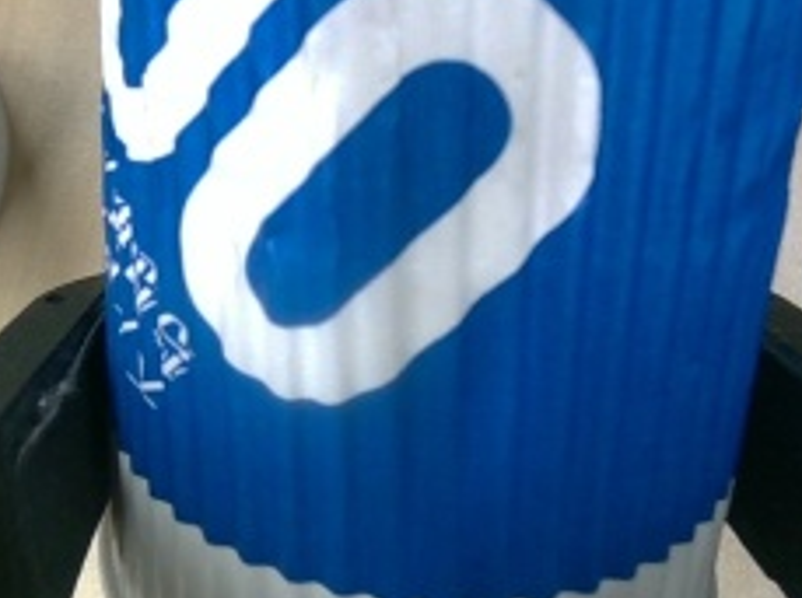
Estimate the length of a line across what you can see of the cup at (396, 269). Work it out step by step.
Real size ≈ 4.8 cm
Edge pixels: (110, 269), (772, 269)
Apparent size = 772 - 110 = 662 px
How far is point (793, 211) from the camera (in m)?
0.146
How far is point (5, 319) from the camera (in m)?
0.159
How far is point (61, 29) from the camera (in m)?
0.173
